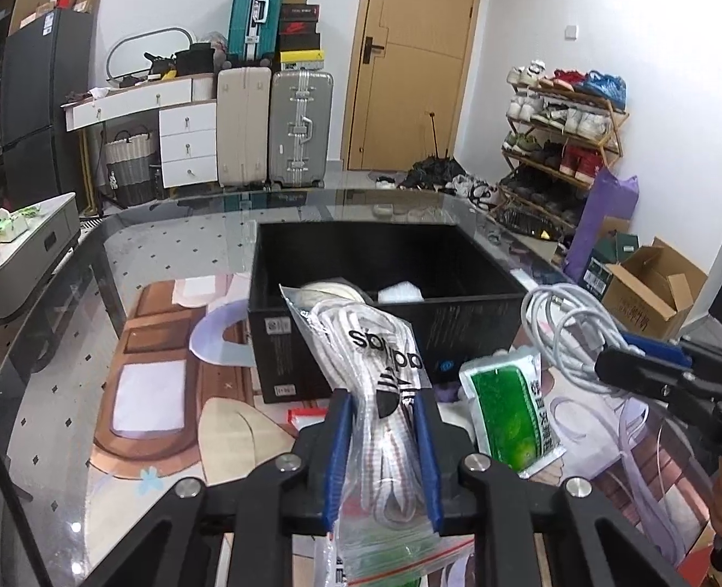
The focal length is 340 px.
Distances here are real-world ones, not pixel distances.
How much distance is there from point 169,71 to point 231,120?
534mm

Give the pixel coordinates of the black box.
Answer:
(386, 298)

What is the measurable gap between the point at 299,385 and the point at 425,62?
2.768m

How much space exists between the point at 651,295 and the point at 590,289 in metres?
0.386

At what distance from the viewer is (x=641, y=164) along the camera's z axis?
3.646 feet

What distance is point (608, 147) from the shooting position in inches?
47.03

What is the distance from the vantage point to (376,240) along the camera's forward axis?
0.284 metres

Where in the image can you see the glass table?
(58,386)

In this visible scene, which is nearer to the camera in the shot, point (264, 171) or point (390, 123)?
point (264, 171)

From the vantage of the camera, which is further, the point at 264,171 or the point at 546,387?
the point at 264,171

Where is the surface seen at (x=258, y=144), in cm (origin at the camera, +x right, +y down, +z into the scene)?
(-60.3, -86.2, 175.4)

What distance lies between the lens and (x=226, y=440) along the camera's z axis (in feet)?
0.569

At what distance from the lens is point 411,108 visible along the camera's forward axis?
236.5 centimetres

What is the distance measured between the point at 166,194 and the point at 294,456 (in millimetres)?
2162

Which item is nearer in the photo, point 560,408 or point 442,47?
point 560,408

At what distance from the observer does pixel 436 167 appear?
2.363m

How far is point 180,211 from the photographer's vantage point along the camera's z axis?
1.692 ft

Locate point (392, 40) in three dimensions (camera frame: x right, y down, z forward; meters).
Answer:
(0.191, -1.905, 1.983)

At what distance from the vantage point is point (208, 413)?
0.187 m

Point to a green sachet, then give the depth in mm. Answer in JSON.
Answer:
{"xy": [512, 413], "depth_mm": 176}
